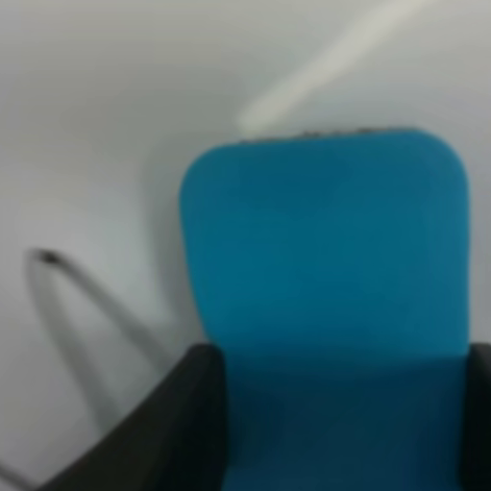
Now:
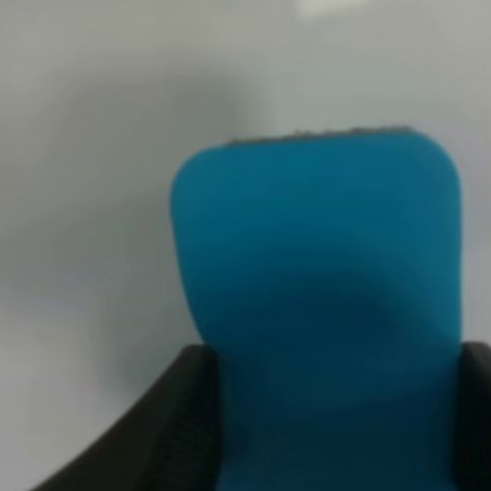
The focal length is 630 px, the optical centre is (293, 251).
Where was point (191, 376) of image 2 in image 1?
on the gripper
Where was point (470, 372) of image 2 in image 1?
on the gripper
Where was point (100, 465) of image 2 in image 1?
on the gripper
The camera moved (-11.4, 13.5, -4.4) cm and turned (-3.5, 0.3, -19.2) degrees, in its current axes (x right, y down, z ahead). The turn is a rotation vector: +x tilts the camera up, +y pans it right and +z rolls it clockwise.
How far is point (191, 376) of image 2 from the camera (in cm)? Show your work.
Same point in image 1: it moves with the camera, so can't triangulate
Estimated depth ≈ 10.6 cm
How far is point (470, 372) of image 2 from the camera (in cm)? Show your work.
Same point in image 1: it moves with the camera, so can't triangulate
Estimated depth ≈ 11.0 cm
